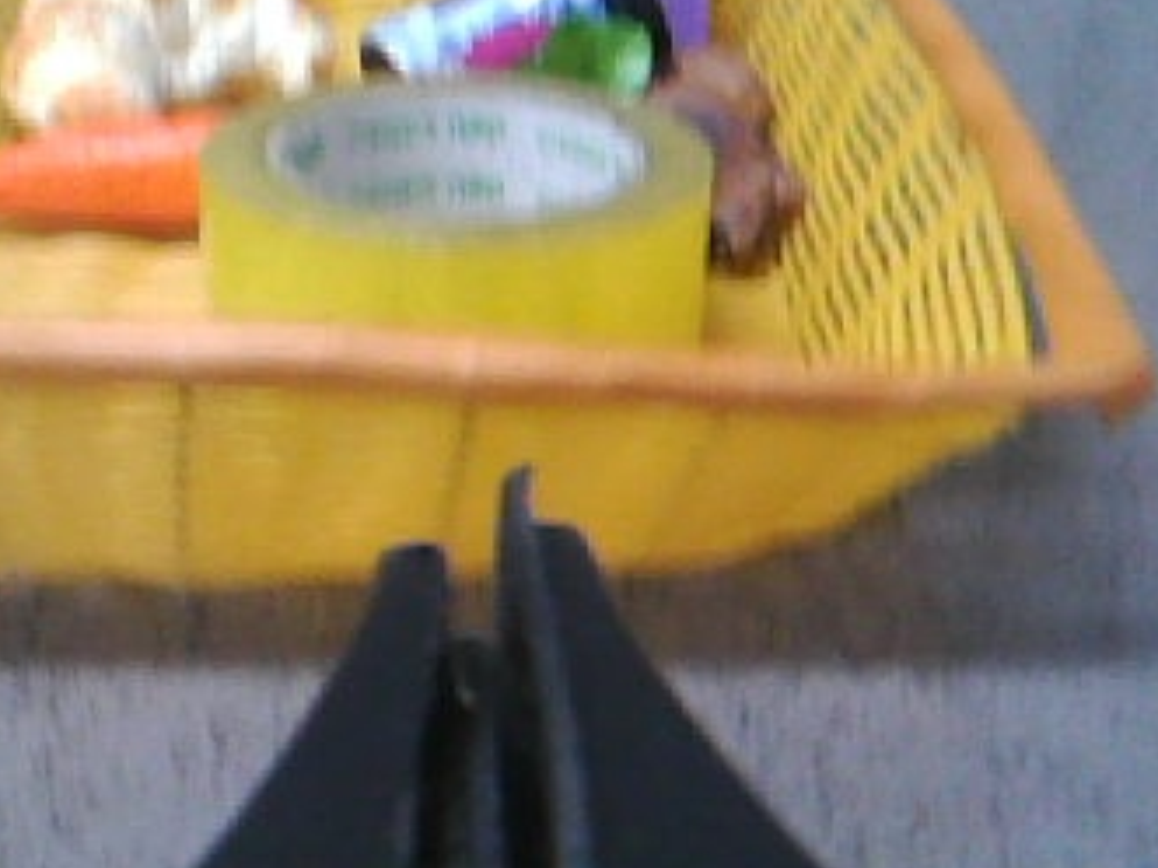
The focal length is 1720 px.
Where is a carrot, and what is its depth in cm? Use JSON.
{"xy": [127, 169], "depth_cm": 44.2}
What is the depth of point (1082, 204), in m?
0.502
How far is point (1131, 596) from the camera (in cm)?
31.3
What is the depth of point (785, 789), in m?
0.267
